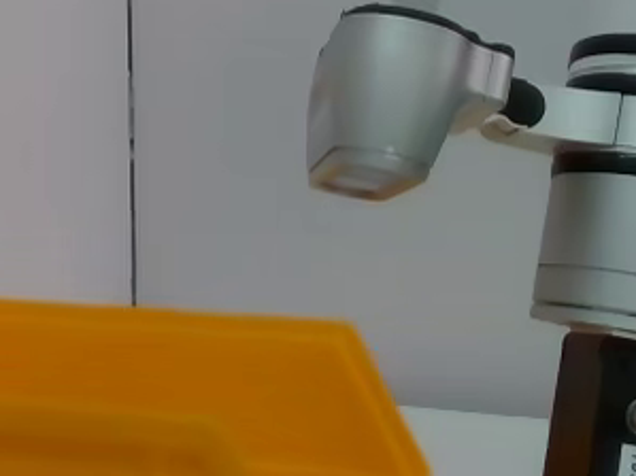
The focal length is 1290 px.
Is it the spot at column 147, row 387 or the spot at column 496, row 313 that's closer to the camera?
the spot at column 147, row 387
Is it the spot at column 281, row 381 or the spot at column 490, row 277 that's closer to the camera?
the spot at column 281, row 381
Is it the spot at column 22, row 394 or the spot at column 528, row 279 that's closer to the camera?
the spot at column 22, row 394
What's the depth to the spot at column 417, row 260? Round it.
about 85 cm
